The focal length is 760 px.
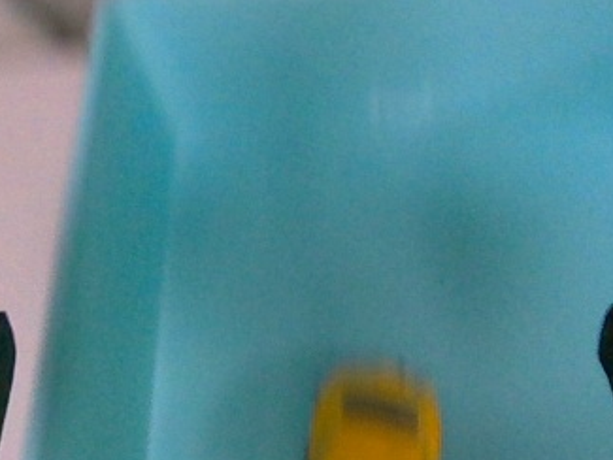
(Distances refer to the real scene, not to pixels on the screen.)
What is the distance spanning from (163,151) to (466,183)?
0.455ft

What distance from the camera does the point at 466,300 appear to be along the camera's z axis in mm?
326

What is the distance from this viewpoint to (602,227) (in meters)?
0.343

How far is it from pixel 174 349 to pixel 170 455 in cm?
4.2

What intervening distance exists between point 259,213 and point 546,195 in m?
0.129

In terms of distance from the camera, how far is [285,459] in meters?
0.295

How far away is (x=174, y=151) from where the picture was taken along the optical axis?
350mm

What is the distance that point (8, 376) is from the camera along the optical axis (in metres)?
0.100

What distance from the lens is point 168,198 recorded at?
34.2 cm

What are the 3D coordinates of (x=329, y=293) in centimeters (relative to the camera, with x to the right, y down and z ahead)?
(0.9, 2.6, 32.7)

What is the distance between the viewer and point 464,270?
332mm

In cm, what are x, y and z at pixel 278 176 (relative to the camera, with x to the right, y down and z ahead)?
(-1.4, -2.6, 35.3)

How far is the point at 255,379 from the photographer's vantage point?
31.0cm

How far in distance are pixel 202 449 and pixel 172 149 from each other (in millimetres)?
133

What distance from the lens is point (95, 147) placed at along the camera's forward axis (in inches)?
9.72

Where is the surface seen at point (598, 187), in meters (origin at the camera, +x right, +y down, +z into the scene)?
(0.130, -0.020, 0.352)
